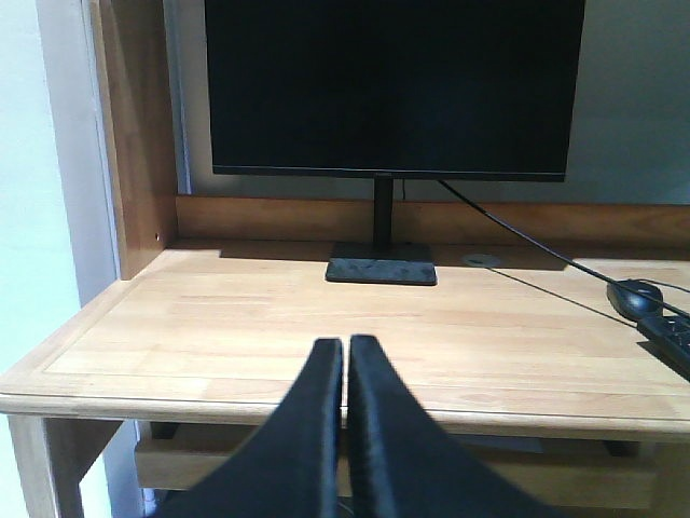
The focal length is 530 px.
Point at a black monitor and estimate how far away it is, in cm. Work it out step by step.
Location: (394, 87)
Edges: (211, 142), (568, 142)
Size in the image = 568 - 211 = 357 px
Physical size ~ 52.2 cm
Depth = focal length * physical size / size in the image = 530 * 52.2 / 357 = 77.5 cm
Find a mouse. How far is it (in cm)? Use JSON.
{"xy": [634, 298], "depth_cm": 72.7}
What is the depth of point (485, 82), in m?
0.79
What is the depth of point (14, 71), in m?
0.69
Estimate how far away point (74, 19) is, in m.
0.72
